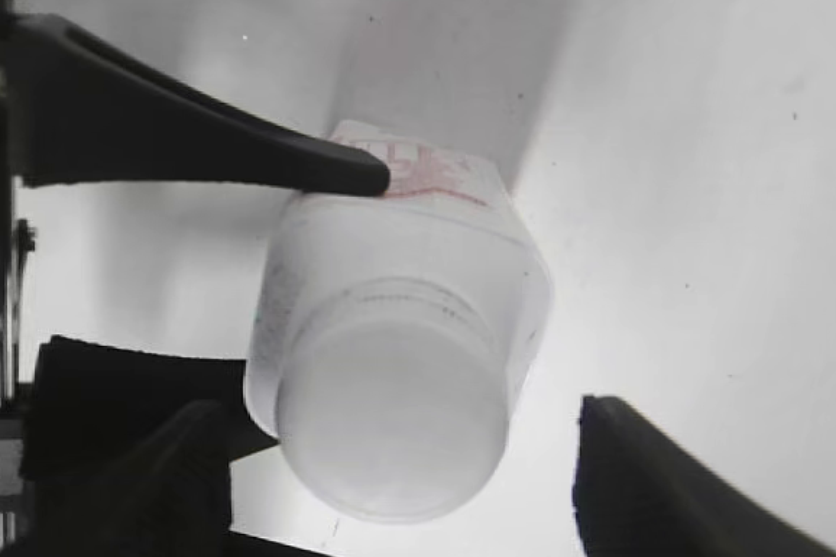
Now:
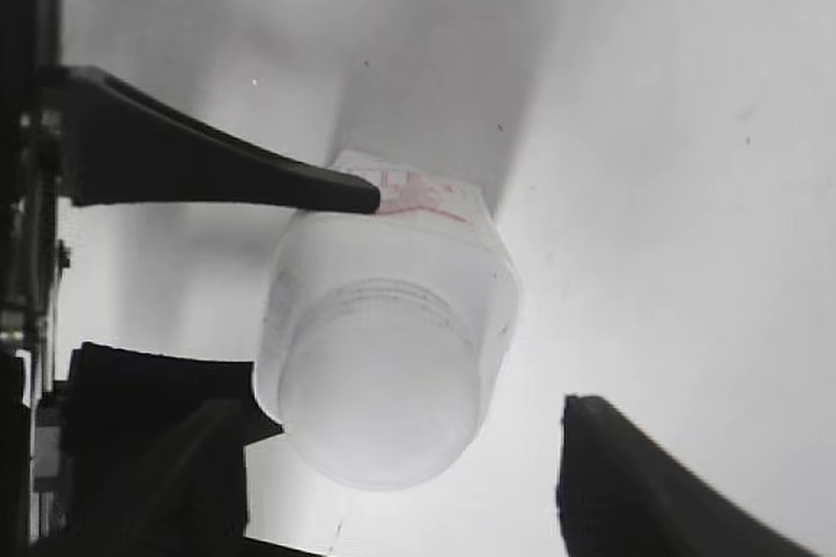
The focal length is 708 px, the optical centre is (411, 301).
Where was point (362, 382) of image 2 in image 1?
[374, 403]
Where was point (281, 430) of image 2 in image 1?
[276, 443]
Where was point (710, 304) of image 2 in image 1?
[742, 294]
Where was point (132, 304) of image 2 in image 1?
[111, 287]
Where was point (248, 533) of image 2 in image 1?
[234, 528]
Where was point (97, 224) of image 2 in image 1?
[67, 202]
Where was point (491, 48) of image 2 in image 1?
[511, 6]
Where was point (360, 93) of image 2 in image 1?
[364, 56]
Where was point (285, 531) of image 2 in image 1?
[275, 527]
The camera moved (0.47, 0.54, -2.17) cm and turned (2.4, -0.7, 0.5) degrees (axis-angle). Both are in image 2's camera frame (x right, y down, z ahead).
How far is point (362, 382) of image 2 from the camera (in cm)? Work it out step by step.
In image 1: (374, 403)
Lens distortion: small
Without the rotation = (374, 403) rotated by (-2.4, 0.7, -0.5) degrees = (383, 434)
Parallax in y = 434 - 382 = 52 px
Pixels from centre = 434 - 301 = 133 px
Depth = (focal length * move down - pixels from centre * move ahead) / parallax = (708 * 0.54 - 133 * (-2.17)) / 52 = (382.32 - (-288.61)) / 52 = 670.93 / 52 = 12.9 cm
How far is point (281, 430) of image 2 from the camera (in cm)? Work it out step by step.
In image 1: (276, 443)
Lens distortion: small
Without the rotation = (276, 443) rotated by (-2.4, 0.7, -0.5) degrees = (285, 475)
Parallax in y = 475 - 430 = 45 px
Pixels from centre = 475 - 301 = 174 px
Depth = (focal length * move down - pixels from centre * move ahead) / parallax = (708 * 0.54 - 174 * (-2.17)) / 45 = (382.32 - (-377.58)) / 45 = 759.9 / 45 = 16.9 cm
